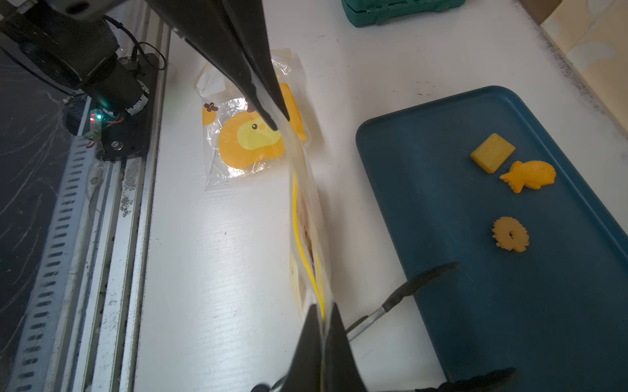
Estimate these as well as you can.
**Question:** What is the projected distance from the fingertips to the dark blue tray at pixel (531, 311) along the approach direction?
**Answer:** Approximately 4.0 inches.

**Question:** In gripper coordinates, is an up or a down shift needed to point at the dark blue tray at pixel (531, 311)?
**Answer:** Down.

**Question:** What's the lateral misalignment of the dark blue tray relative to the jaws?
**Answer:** 9.2 inches right.

